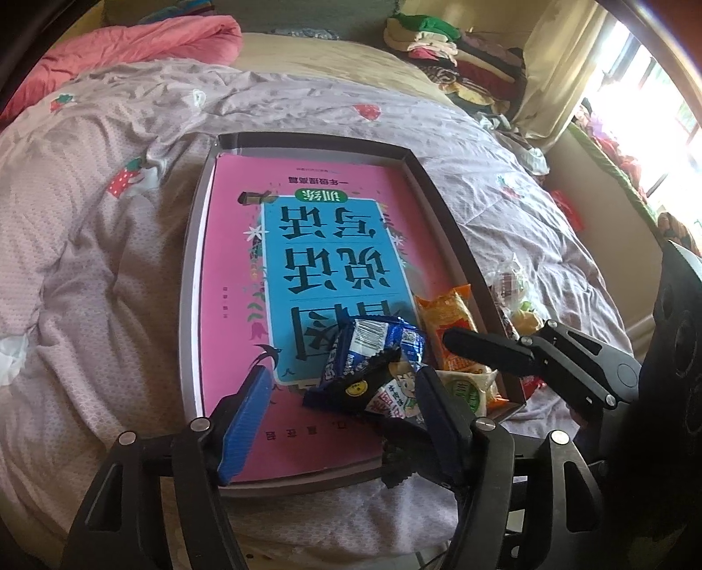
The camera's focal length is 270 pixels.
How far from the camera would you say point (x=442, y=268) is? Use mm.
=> Roughly 242 mm
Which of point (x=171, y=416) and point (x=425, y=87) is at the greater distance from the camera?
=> Point (x=425, y=87)
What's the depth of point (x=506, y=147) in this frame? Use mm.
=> Roughly 1093 mm
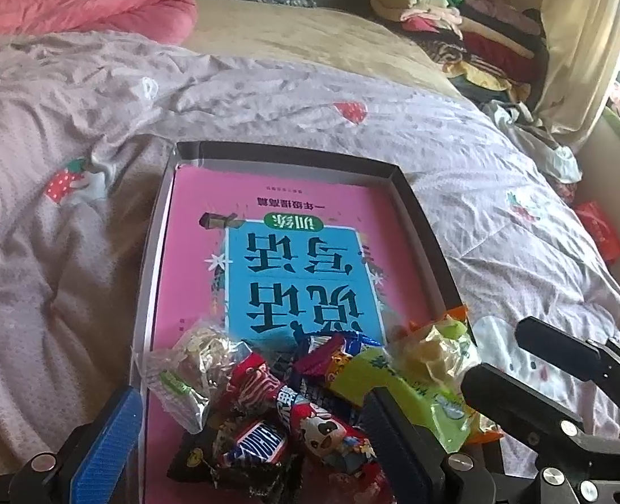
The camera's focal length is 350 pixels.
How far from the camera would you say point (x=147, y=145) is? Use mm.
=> Roughly 313 mm
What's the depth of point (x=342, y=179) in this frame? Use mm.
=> Roughly 348 mm
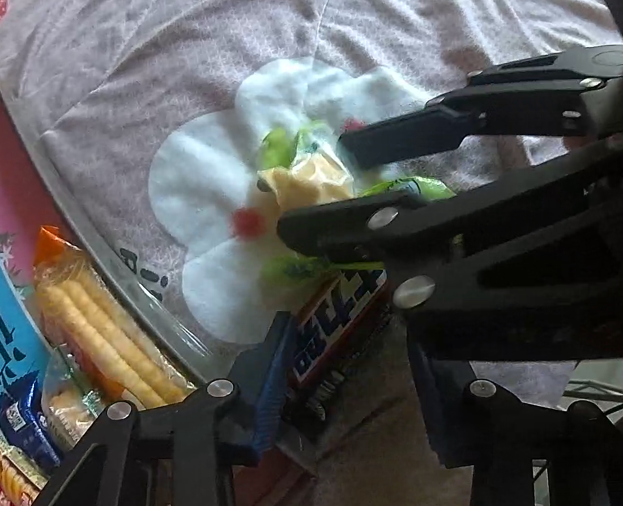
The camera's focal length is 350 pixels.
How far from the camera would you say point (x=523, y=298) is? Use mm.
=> Roughly 48 mm
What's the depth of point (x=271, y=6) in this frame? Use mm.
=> Roughly 157 mm
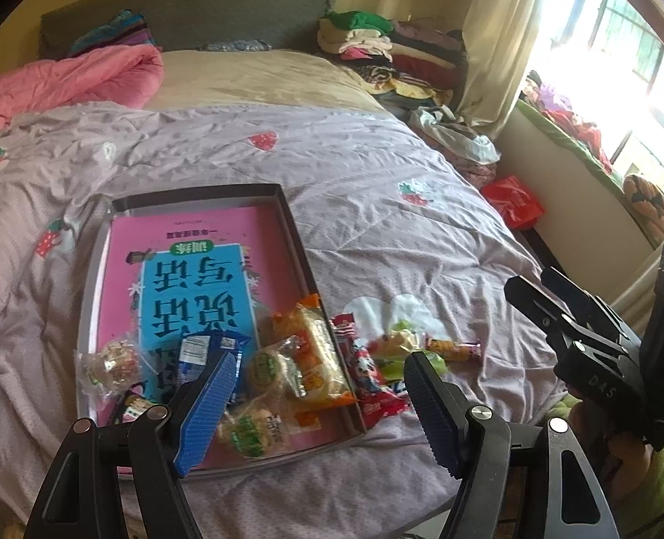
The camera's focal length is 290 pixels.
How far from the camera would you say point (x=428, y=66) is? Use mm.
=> Roughly 1389 mm
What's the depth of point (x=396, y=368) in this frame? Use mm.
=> Roughly 245 mm
